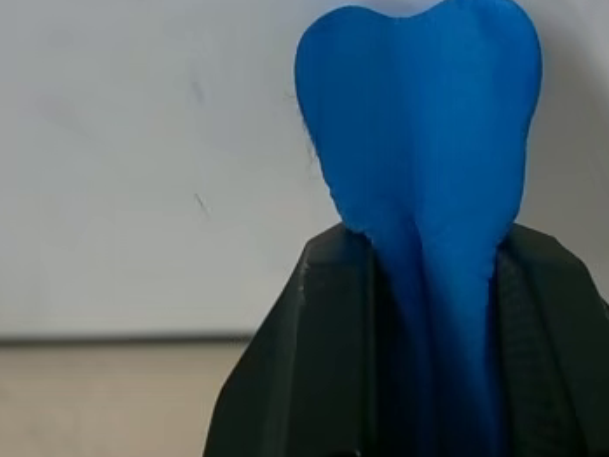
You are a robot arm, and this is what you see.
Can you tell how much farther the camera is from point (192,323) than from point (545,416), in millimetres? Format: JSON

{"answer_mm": 99}

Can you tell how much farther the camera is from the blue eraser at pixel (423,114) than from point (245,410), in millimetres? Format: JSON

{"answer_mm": 23}

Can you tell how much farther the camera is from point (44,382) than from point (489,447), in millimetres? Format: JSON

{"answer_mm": 98}

